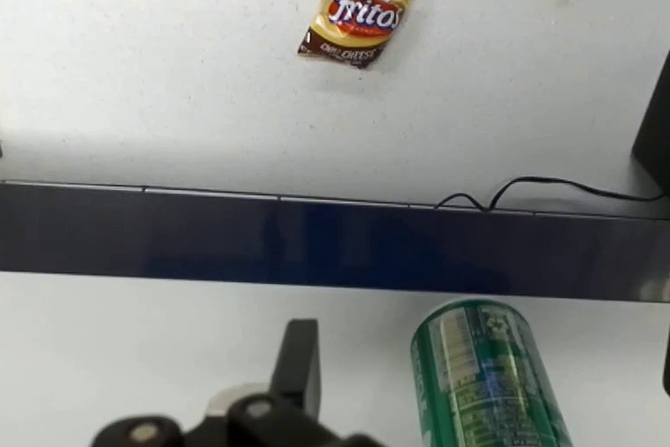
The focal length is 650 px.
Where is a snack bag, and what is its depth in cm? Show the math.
Position in the image: (354, 23)
Opposite edges: (319, 9), (390, 37)
Size in the image = sqrt((390 - 319)^2 + (37 - 9)^2) = 76 px
Physical size: about 9.5 cm
Depth = focal length * physical size / size in the image = 650 * 9.5 / 76 = 81.2 cm
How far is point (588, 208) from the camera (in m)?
1.020
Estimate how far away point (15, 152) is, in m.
0.937
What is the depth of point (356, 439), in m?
0.100
